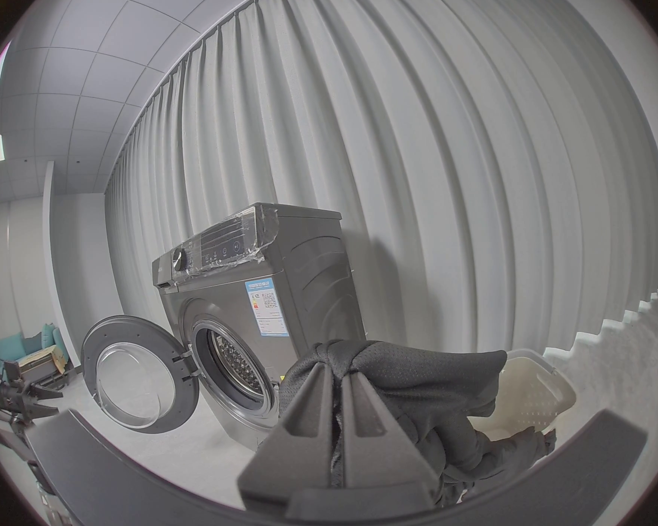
The surface at (369, 121) lies at roughly 67.5cm from the camera.
In the depth comparison of the surface at (404, 115) and the surface at (224, 192), the closer one is the surface at (404, 115).
Between the surface at (195, 180) and the surface at (427, 196), the greater distance from the camera belongs to the surface at (195, 180).
